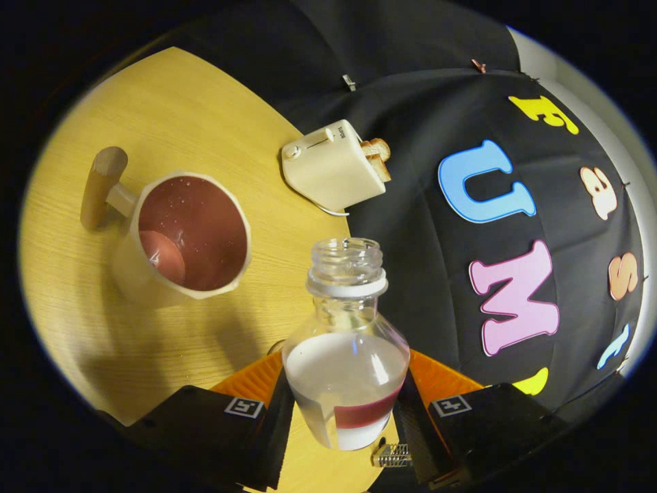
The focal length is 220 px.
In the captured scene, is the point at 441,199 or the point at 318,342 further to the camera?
the point at 441,199

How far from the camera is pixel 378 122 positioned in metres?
0.753

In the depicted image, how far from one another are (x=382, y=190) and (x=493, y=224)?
0.388m

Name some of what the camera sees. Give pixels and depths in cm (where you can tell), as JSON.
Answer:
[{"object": "small metal clip", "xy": [393, 454]}, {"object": "cream toaster", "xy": [333, 166], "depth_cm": 37.9}, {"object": "wooden table", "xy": [111, 342]}, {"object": "wooden handle", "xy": [102, 186]}, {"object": "clear uncapped plastic bottle", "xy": [345, 342]}, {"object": "orange ribbed coaster", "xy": [436, 376], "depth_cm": 8.4}]

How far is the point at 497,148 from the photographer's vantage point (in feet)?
1.793

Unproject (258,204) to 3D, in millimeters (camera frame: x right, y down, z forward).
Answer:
(-113, -77, 342)

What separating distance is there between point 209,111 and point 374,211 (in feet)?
1.903

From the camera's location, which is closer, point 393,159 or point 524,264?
point 524,264

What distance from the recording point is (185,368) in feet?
0.438

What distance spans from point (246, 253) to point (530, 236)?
2.489ft

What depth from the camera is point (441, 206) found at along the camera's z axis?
62.3 cm

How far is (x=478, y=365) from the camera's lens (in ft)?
1.627

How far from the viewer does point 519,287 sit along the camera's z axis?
0.483 meters

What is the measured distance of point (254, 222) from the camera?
31.7 centimetres

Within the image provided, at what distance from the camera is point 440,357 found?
1.826ft

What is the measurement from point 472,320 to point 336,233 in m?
0.504

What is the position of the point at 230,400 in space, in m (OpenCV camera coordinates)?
(-0.043, 0.071, 0.064)

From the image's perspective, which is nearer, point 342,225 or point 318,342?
point 318,342
